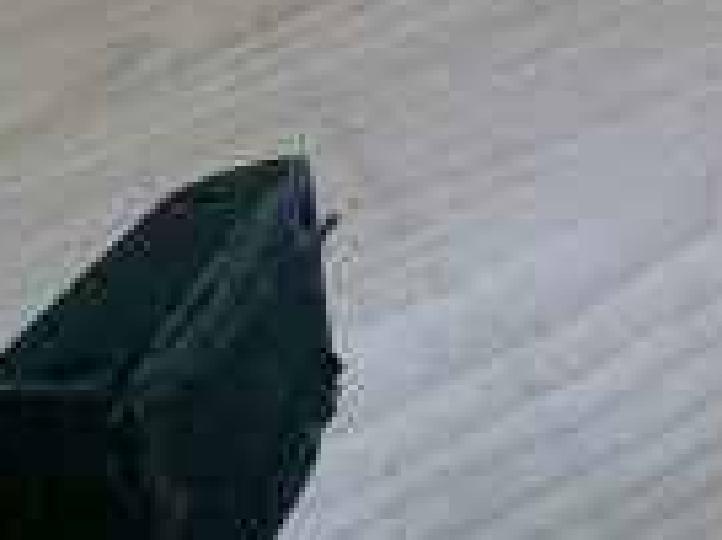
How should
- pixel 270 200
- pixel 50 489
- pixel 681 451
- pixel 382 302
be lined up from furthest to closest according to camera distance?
1. pixel 382 302
2. pixel 681 451
3. pixel 270 200
4. pixel 50 489

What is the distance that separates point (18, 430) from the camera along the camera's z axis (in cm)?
7.9

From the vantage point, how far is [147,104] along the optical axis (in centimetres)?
27.6

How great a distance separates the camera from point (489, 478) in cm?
21.8

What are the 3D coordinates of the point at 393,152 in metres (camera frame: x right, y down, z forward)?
(0.008, -0.026, 0.264)

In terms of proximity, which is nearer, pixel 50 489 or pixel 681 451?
pixel 50 489

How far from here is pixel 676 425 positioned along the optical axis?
0.722 ft

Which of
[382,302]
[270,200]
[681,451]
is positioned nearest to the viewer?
[270,200]

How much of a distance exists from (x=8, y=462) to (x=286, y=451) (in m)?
0.028

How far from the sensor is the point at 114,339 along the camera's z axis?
82 millimetres

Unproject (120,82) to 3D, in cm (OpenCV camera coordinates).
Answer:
(-5.2, -4.2, 28.0)

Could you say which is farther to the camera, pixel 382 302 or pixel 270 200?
pixel 382 302

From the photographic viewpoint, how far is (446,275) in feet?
0.799

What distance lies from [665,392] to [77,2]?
16.8 cm

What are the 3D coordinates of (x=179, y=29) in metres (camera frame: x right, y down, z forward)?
(-0.040, -0.056, 0.289)

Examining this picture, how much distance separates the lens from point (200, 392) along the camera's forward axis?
86mm

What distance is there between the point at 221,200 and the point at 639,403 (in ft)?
0.466

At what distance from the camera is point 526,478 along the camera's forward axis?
217mm

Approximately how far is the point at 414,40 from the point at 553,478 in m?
0.117

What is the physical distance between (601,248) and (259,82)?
3.49 inches

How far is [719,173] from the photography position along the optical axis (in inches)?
9.96

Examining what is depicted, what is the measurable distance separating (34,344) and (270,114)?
193 millimetres
